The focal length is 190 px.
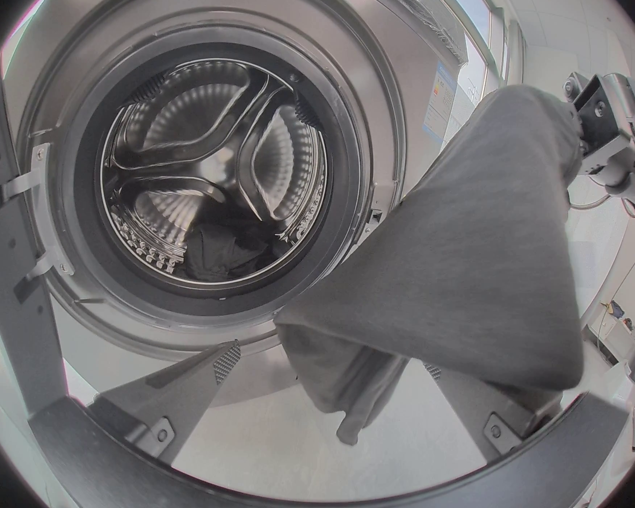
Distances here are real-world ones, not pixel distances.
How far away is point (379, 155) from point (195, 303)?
0.309 meters

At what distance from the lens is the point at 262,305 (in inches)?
9.78

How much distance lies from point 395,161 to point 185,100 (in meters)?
0.428

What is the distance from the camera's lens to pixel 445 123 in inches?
8.47

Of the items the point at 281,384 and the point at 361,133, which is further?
the point at 281,384

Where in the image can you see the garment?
[469,259]

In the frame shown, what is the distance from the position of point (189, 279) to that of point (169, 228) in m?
0.197

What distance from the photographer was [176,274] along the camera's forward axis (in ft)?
0.877

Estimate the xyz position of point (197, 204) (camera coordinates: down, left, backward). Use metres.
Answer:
(-0.109, 0.272, -0.376)

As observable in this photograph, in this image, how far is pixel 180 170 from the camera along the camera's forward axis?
1.073 ft

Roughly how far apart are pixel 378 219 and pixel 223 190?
342mm

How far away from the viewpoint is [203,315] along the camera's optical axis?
0.216 meters

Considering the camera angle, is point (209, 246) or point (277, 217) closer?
point (209, 246)

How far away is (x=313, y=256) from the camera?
10.61 inches

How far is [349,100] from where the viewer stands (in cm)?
15.5

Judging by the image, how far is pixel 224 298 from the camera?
26.6 centimetres

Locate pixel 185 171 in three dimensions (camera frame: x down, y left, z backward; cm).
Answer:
(-17.3, 28.3, -33.3)

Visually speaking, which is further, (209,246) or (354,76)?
(209,246)
